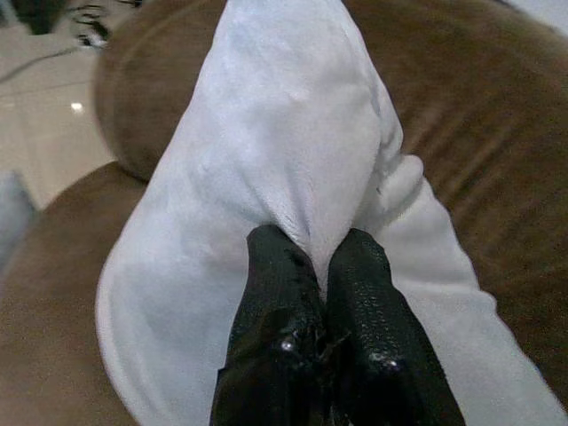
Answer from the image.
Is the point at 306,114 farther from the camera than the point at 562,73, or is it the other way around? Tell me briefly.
the point at 562,73
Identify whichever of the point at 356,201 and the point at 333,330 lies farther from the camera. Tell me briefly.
The point at 356,201 is further.
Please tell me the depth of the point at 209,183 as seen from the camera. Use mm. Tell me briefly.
Close to 117mm.
